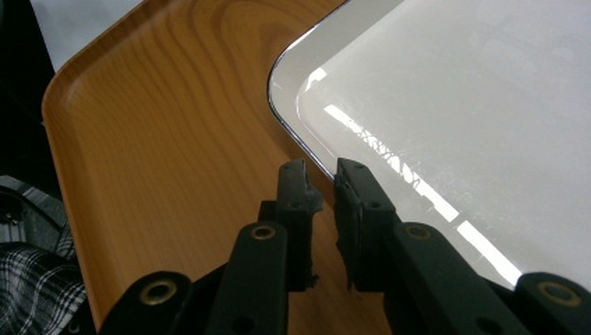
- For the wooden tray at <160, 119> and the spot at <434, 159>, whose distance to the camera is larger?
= wooden tray at <160, 119>
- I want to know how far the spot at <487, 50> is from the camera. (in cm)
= 13.3
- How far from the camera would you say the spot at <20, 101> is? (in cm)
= 33.2
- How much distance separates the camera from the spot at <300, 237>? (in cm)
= 7.5
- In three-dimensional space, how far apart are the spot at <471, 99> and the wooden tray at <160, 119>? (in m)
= 0.163
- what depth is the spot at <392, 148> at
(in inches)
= 5.1
